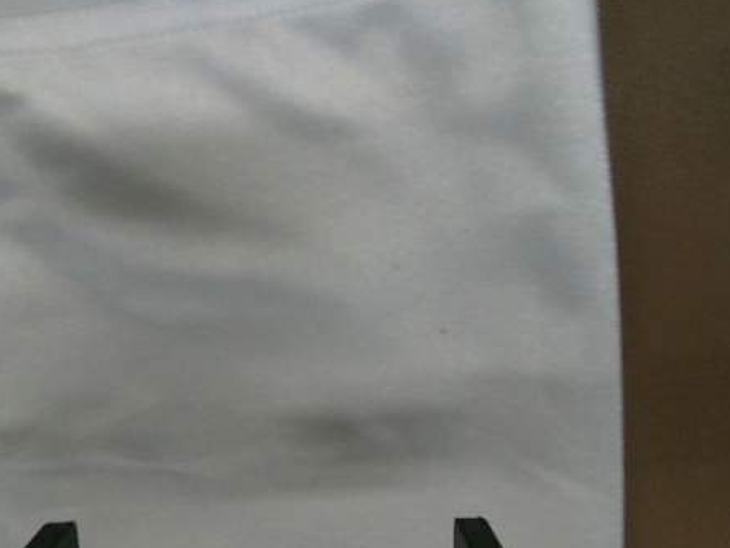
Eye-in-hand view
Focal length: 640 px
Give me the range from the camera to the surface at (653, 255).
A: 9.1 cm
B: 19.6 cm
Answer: B
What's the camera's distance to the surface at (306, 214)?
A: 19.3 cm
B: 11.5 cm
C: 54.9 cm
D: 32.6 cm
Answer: A
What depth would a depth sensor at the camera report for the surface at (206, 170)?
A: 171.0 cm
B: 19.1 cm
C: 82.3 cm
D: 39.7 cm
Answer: B
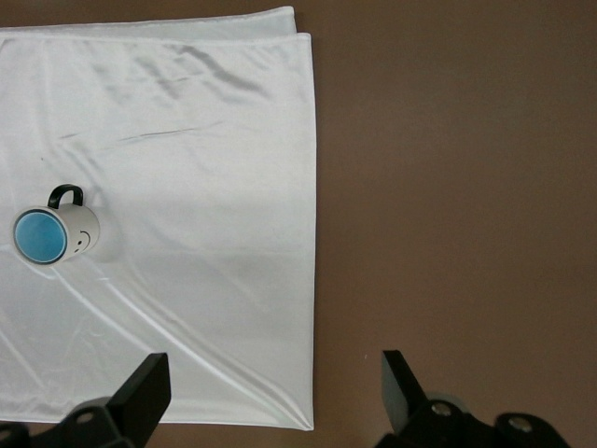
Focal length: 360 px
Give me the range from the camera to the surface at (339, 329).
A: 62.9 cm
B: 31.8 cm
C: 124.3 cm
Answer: A
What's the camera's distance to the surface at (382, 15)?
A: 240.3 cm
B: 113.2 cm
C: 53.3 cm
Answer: C
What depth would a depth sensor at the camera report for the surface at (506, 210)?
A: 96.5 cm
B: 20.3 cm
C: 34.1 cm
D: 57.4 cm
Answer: D
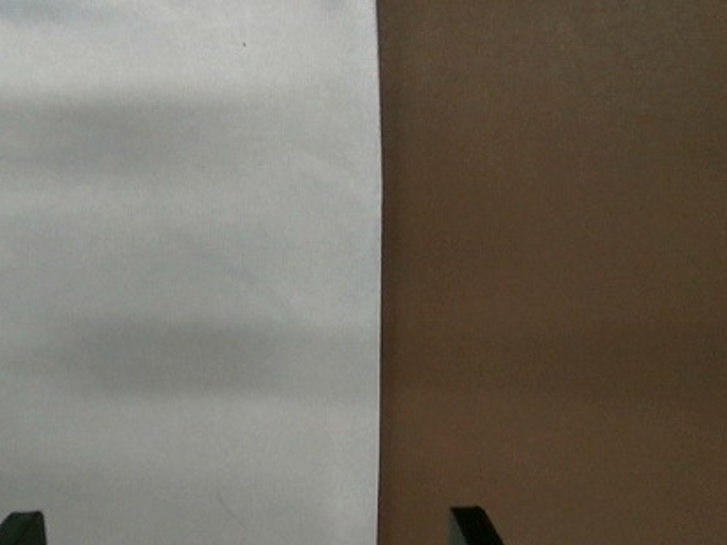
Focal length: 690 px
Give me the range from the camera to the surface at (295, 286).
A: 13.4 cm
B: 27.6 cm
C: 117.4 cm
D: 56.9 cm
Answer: B
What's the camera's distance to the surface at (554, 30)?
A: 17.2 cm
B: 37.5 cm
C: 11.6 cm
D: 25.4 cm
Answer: D
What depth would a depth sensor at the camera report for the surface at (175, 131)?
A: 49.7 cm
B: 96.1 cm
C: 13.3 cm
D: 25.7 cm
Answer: D
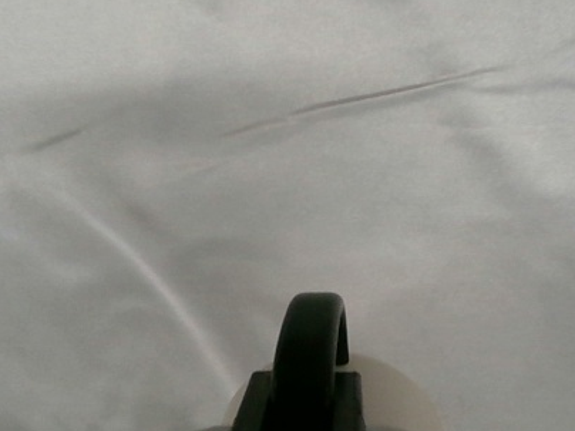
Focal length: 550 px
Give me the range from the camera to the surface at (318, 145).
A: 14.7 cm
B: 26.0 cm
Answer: B
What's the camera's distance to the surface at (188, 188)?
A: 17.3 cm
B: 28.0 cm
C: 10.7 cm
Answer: B
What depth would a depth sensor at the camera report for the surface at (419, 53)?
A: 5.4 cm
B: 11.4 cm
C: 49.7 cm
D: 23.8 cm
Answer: D
